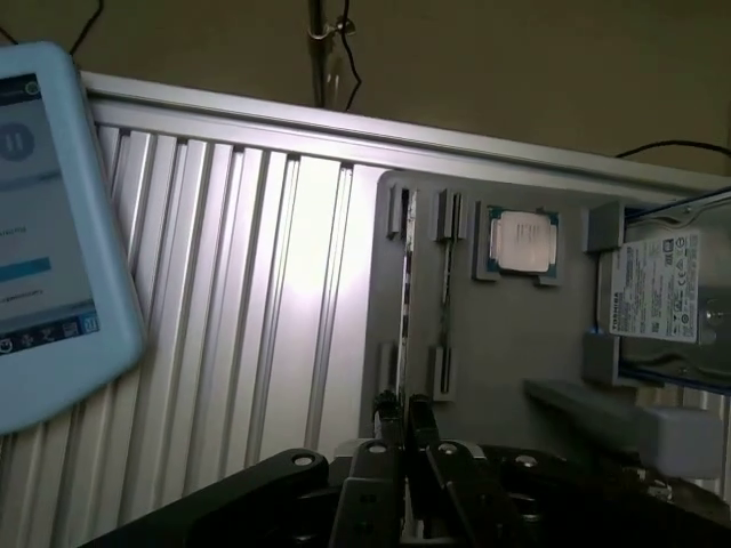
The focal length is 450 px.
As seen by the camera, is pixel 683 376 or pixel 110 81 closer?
pixel 683 376

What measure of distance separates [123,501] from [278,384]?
12.9 centimetres

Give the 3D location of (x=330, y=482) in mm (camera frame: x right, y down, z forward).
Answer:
(-8, 46, 102)

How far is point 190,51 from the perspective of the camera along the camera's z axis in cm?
114.1

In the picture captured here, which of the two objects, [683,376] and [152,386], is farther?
[152,386]

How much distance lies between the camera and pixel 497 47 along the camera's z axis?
4.043 feet

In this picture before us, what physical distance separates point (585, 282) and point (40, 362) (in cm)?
36.9

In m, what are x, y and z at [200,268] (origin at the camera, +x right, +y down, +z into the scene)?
(-0.115, -0.007, 0.314)

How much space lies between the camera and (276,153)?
32.5 centimetres

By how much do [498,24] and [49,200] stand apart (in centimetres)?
130.1

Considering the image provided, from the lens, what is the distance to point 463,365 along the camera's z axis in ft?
1.05

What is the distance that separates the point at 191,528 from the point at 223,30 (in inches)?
52.09

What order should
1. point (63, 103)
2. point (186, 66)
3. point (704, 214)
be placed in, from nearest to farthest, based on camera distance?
point (704, 214) → point (63, 103) → point (186, 66)

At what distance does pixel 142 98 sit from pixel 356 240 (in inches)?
7.15

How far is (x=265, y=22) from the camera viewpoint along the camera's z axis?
116.7cm

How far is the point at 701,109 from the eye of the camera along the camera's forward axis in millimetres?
1283

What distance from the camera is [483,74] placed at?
122.1 centimetres

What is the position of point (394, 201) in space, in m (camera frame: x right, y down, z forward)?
(0.020, -0.053, 0.306)

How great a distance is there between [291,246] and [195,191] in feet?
0.25

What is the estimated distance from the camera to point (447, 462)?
101mm

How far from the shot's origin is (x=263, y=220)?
0.32 m

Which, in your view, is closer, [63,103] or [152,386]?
[63,103]

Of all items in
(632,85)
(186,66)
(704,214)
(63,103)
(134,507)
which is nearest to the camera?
(704,214)
